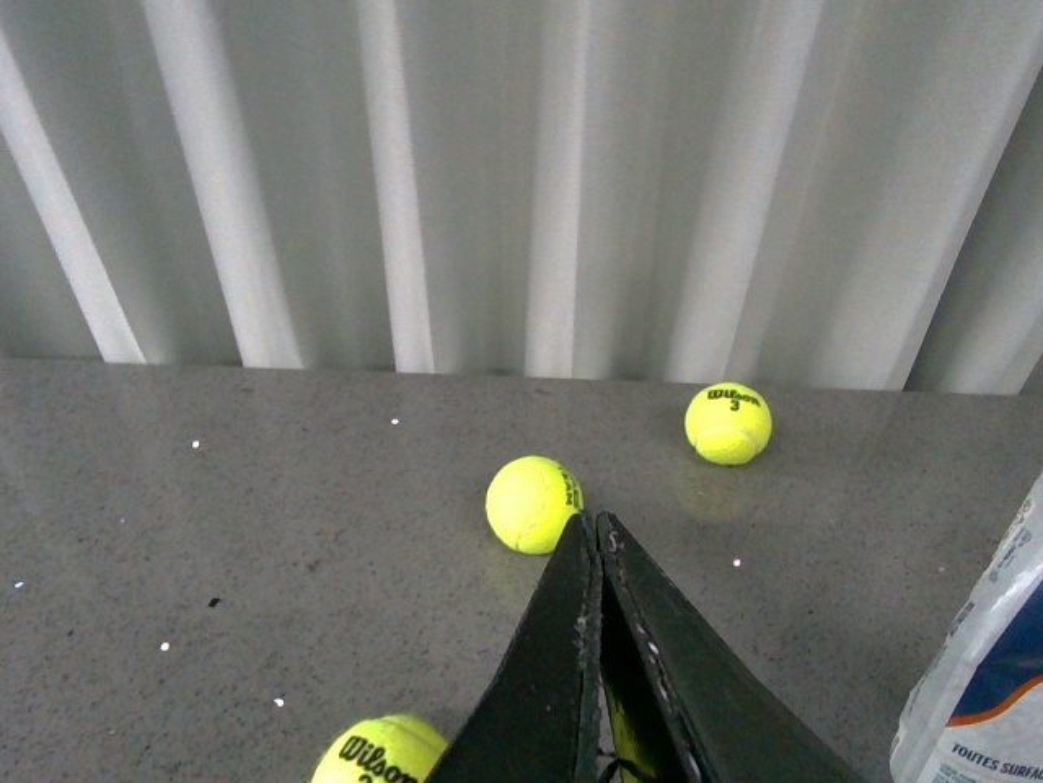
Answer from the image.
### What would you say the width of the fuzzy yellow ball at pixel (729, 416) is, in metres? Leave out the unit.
0.069

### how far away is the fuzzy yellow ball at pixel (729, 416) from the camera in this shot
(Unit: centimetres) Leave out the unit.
52.1

